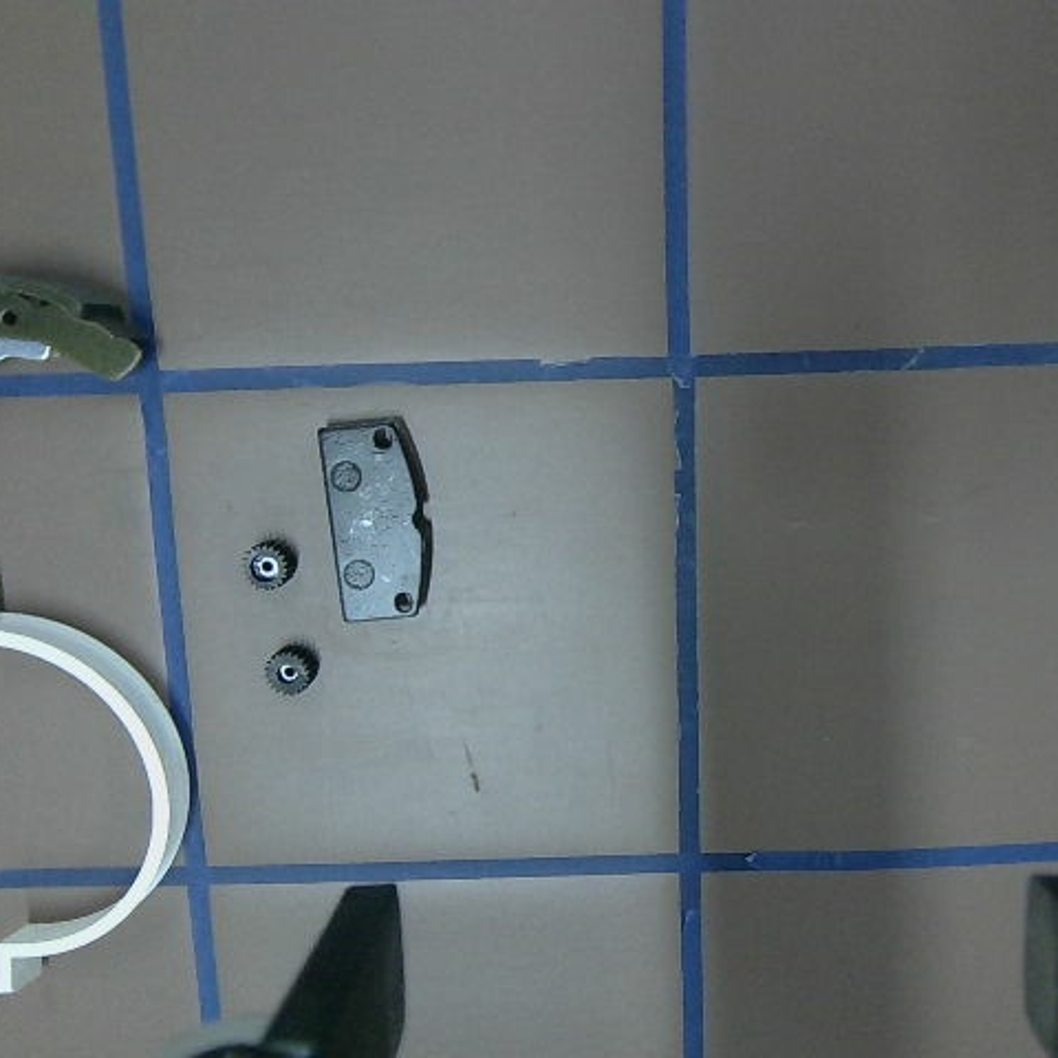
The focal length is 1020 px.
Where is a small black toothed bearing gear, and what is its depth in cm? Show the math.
Pixel: (292, 671)
Edges: (272, 688), (309, 651)
Apparent size = sqrt((309 - 272)**2 + (688 - 651)**2) = 52 px
True size ~ 2.4 cm
Depth = focal length * true size / apparent size = 1020 * 2.4 / 52 = 47.1 cm
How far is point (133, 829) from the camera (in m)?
0.495
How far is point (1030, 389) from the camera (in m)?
0.458
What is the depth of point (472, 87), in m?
0.437
